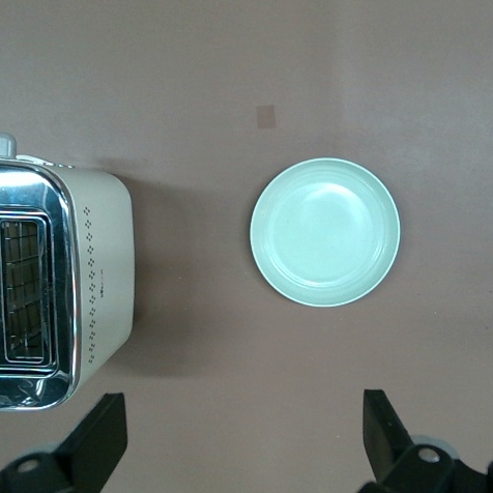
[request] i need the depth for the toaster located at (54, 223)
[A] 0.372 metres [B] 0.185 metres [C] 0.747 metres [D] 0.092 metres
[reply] A
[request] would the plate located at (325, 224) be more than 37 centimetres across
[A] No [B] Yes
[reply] A
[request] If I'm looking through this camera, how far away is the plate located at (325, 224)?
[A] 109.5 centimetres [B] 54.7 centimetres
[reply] B
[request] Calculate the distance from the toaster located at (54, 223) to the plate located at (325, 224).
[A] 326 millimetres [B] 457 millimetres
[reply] A
